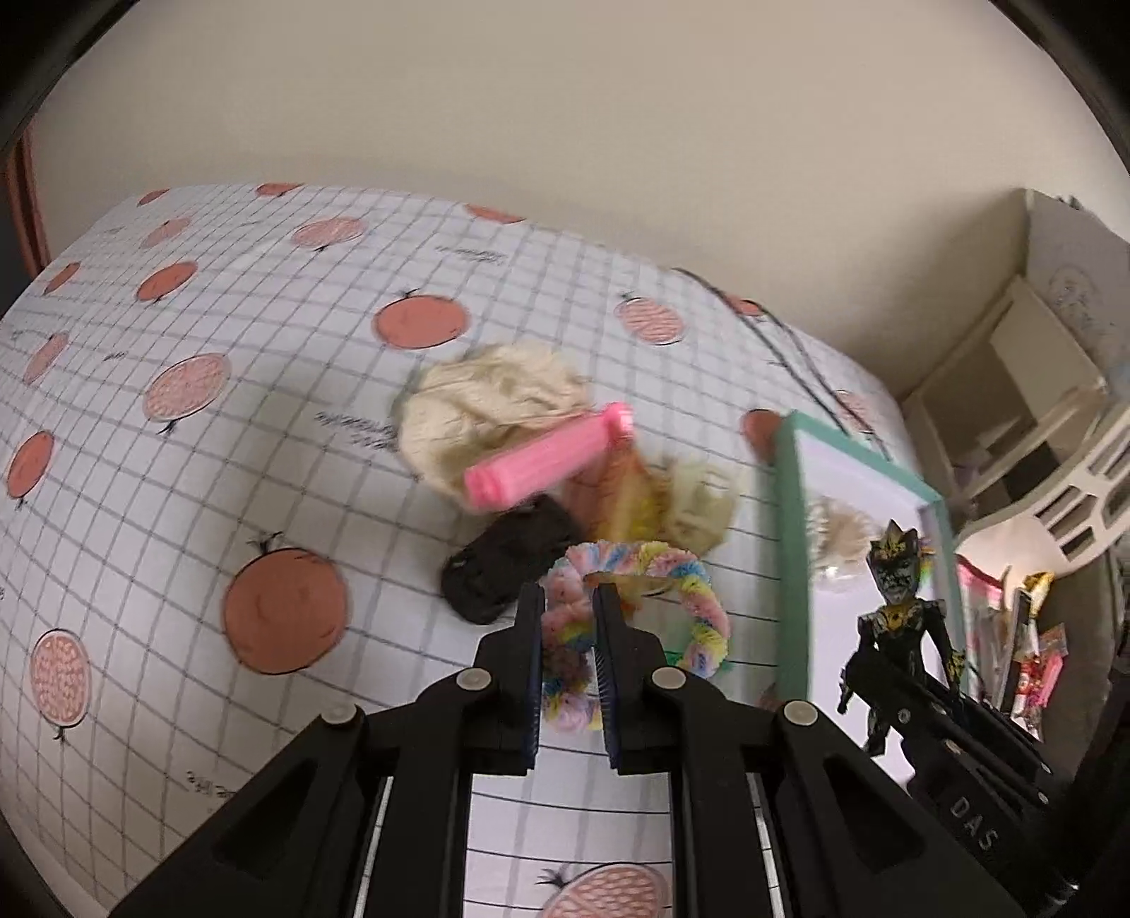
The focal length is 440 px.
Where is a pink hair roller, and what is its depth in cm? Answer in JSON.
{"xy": [503, 479], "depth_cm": 17.9}
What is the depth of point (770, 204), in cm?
37.1
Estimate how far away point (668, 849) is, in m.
0.156
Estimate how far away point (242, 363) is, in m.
0.229
